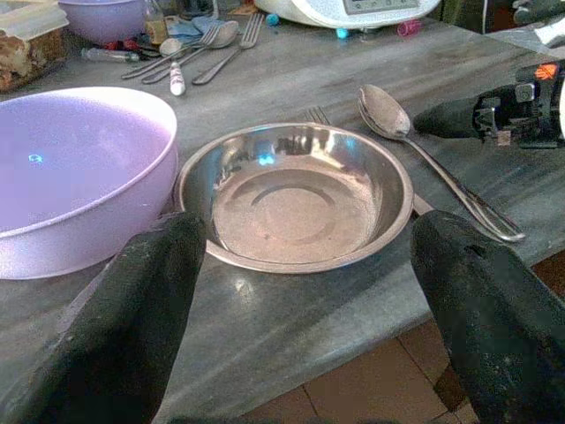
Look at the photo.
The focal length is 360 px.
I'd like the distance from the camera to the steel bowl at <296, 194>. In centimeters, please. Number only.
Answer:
24.9
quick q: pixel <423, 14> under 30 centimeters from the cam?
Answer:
no
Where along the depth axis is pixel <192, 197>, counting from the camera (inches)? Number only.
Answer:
8.5
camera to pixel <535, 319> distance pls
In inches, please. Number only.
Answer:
2.3
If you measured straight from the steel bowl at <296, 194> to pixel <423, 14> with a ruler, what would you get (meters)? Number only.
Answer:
0.438
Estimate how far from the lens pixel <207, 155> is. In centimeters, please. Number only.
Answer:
23.9
